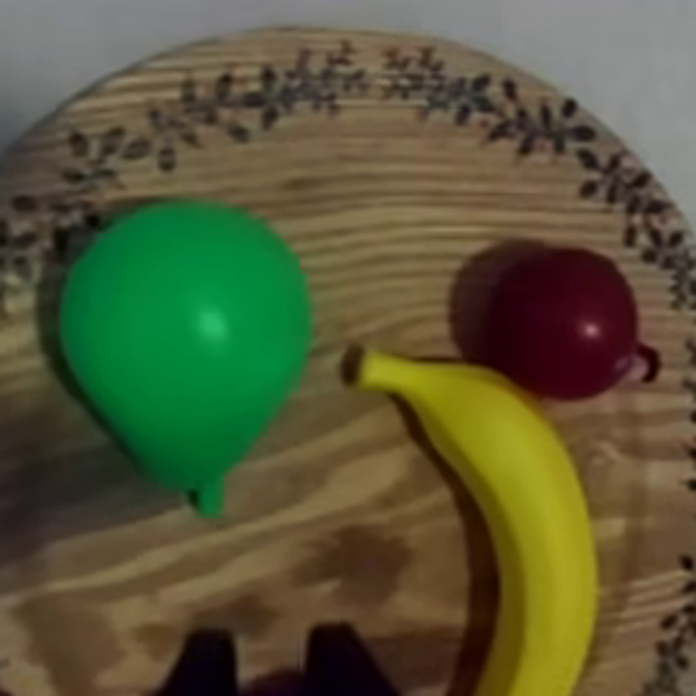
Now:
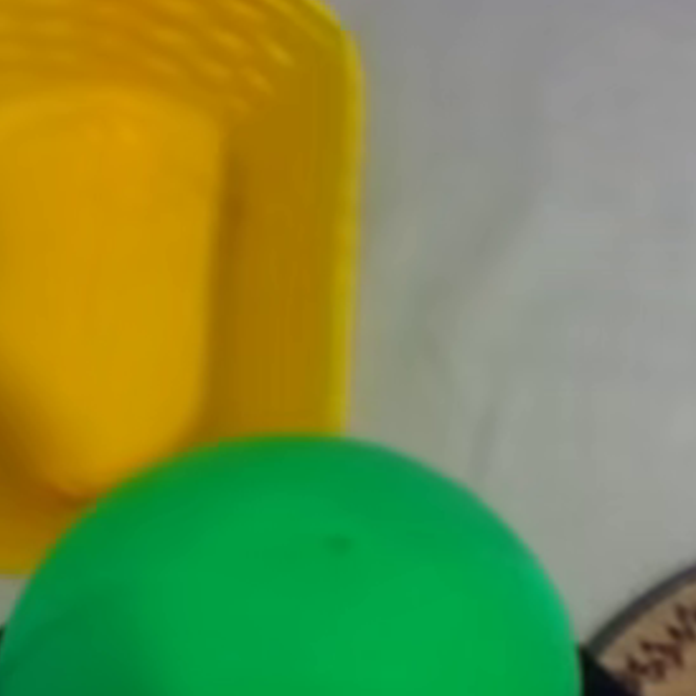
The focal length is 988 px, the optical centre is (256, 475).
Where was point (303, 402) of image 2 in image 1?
out of view
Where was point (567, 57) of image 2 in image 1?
out of view
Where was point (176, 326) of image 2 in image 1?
out of view
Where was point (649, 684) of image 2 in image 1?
[38, 261]
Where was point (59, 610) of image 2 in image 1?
out of view
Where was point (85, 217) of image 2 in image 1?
out of view
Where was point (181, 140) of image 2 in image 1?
out of view
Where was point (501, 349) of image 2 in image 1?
out of view
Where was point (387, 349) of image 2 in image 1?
out of view
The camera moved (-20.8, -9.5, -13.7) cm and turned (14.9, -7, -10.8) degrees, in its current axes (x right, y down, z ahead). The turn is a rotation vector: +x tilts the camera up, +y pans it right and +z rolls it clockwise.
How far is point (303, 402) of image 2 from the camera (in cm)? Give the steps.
In image 1: out of view, so can't triangulate
Depth ≈ 34.3 cm
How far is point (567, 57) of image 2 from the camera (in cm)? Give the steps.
In image 1: out of view, so can't triangulate
Depth ≈ 46.3 cm
